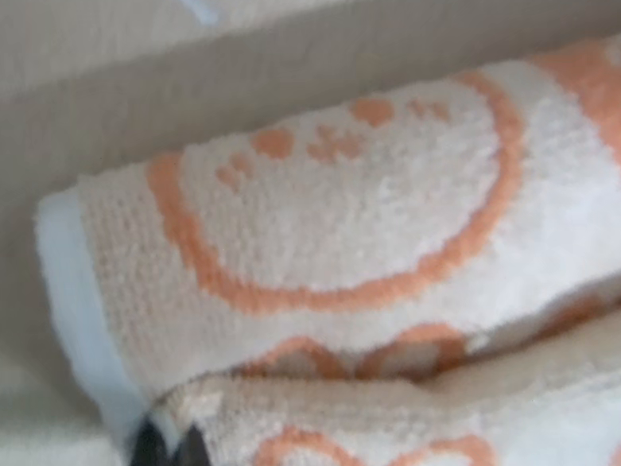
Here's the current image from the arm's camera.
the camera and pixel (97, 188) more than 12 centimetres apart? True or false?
false
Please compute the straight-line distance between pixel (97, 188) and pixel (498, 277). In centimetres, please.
Roughly 6.3 centimetres.
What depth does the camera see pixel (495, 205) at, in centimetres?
It's roughly 8.7 centimetres from the lens.
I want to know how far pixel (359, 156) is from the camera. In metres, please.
Roughly 0.083 metres from the viewpoint.
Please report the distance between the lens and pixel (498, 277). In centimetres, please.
Estimated at 9.3 centimetres.
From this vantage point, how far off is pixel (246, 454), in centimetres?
9.0 centimetres, roughly.
